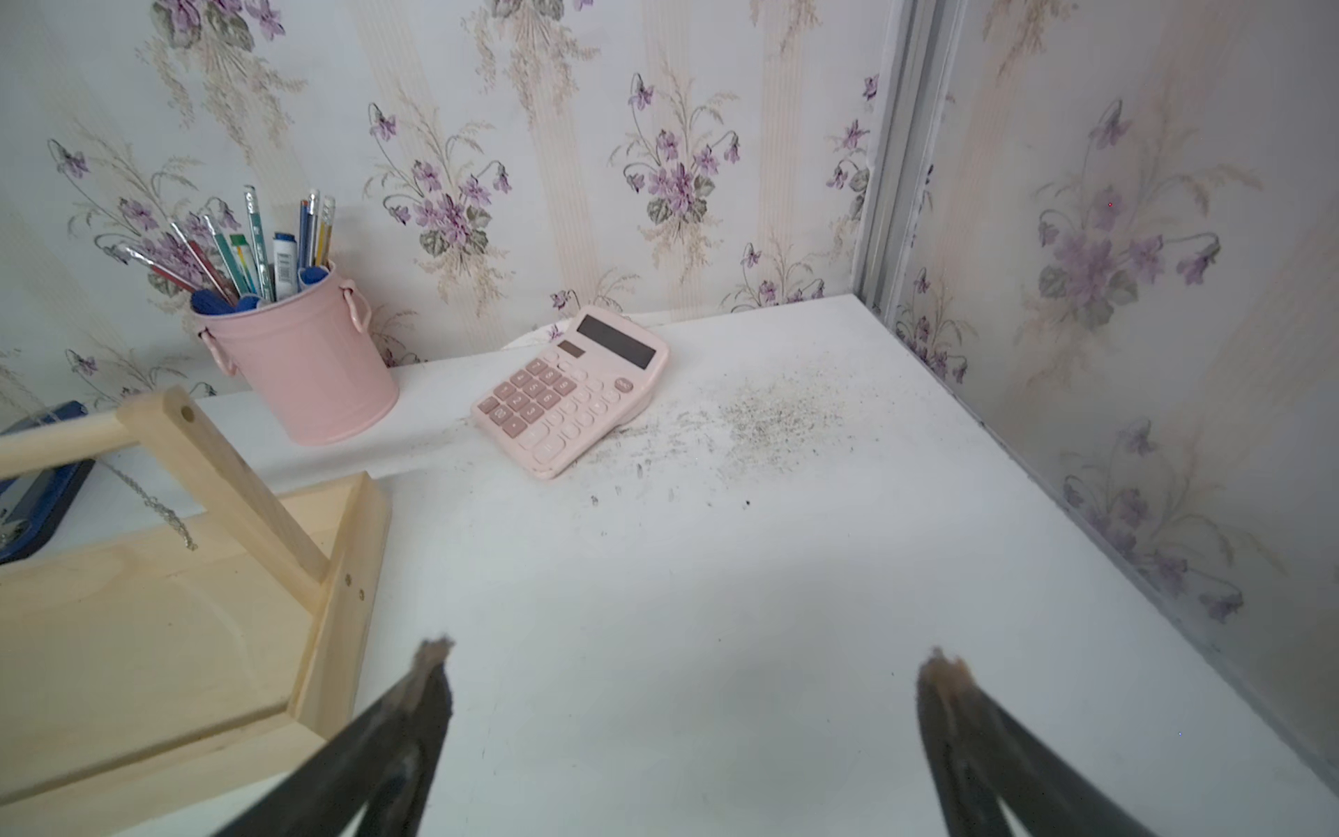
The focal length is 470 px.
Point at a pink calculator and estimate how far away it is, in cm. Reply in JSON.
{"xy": [583, 388], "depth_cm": 38.9}
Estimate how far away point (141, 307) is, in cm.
43.0
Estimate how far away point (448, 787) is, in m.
0.214
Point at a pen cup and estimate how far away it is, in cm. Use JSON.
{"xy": [300, 347], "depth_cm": 34.9}
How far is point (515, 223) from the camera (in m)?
0.453
